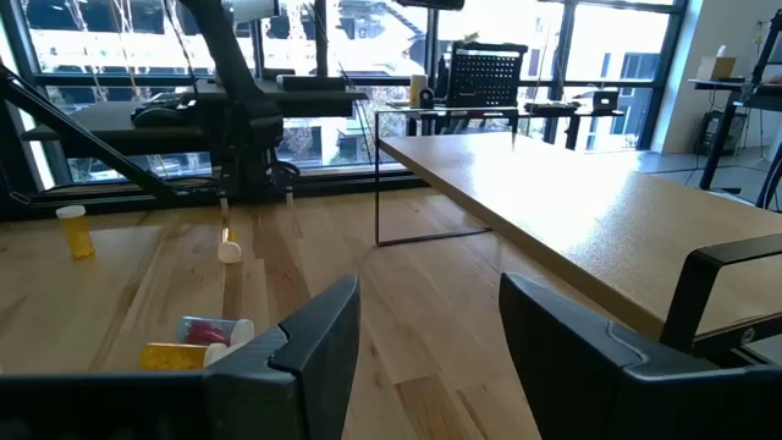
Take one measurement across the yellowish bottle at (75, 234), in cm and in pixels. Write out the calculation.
True span ≈ 6.4 cm
Opposite edges: (69, 207), (81, 258)
Span in the image = √((81 - 69)² + (258 - 207)²) = 52 px
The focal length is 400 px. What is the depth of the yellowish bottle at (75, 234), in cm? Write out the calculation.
Distance from the camera = focal length · true span / span in the image = 400 · 6.4 / 52 = 49.2 cm
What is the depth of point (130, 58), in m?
2.80
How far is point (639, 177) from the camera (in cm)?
36.1
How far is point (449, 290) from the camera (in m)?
0.45
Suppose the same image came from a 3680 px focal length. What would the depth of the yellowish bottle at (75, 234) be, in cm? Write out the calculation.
Distance from the camera = focal length · true span / span in the image = 3680 · 6.4 / 52 = 452.9 cm
